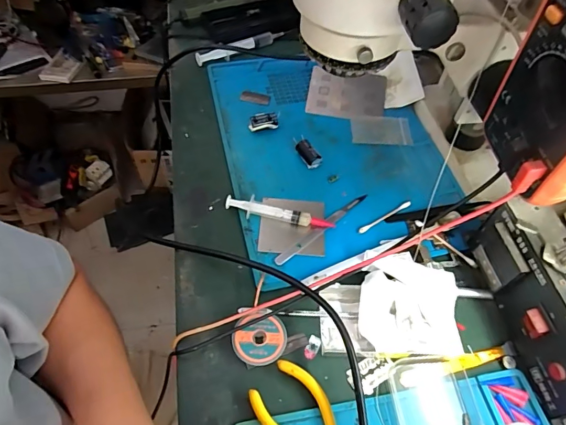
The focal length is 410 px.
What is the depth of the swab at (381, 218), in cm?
43.3
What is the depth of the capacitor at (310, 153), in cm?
47.5
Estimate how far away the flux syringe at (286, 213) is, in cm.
42.5
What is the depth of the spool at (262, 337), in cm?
35.1
